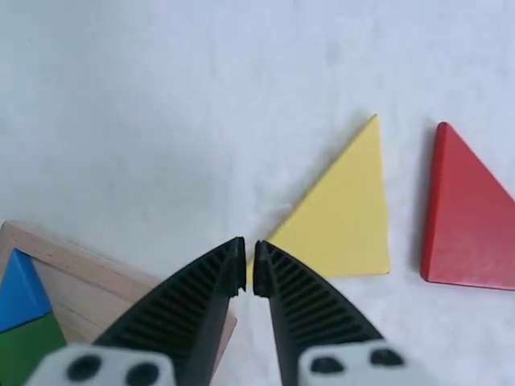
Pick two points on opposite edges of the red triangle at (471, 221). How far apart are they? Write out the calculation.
True size ≈ 5.5 cm
Opposite edges: (466, 285), (478, 157)
Apparent size = sqrt((478 - 466)^2 + (285 - 157)^2) = 129 px
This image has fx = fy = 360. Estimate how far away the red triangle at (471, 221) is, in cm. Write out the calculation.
Depth = focal length * true size / apparent size = 360 * 5.5 / 129 = 15.3 cm
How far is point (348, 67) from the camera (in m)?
0.164
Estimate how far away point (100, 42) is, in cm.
17.8
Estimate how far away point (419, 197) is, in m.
0.165
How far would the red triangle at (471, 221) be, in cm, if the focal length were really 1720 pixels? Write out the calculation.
Depth = focal length * true size / apparent size = 1720 * 5.5 / 129 = 73.3 cm
